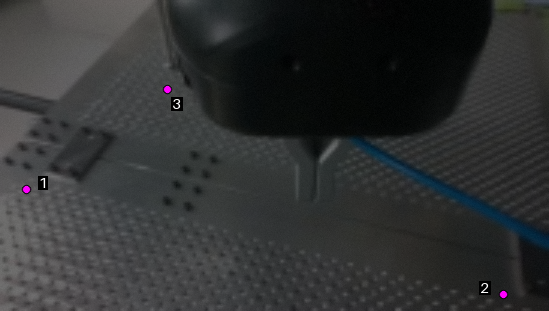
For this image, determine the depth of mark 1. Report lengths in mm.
591 mm
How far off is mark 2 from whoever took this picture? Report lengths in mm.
496 mm
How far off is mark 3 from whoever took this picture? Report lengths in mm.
746 mm
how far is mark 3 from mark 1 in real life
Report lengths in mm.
266 mm
